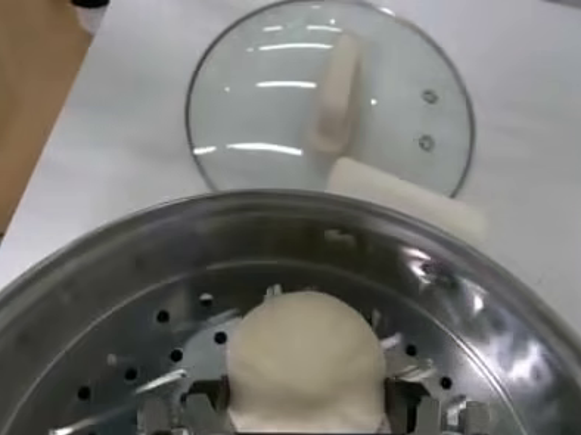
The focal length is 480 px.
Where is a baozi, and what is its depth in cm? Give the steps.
Pixel: (304, 359)
Edge pixels: (226, 359), (385, 359)
Size in pixels = 385 - 226 = 159 px
Real size ≈ 7.6 cm
Depth = focal length * real size / size in pixels = 480 * 7.6 / 159 = 22.9 cm
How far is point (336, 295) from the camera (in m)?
0.27
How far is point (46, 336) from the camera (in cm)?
22.6
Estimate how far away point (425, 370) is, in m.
0.26
